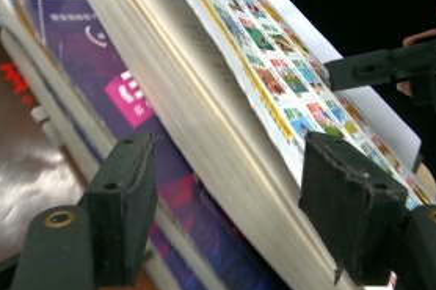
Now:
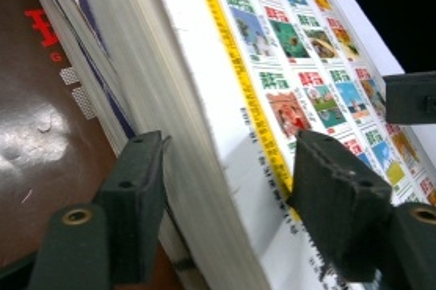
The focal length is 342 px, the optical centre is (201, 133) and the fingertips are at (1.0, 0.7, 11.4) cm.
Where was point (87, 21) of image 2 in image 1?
[55, 60]
